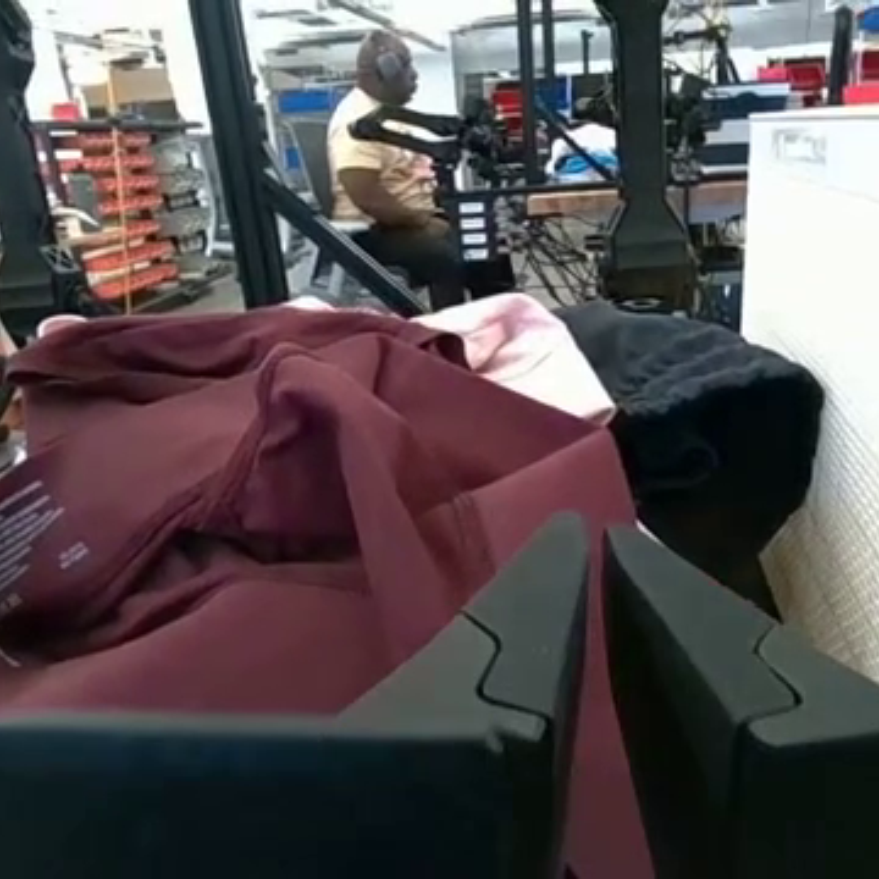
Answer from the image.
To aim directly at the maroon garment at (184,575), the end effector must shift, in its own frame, down.
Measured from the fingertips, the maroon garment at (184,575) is 14 cm away.
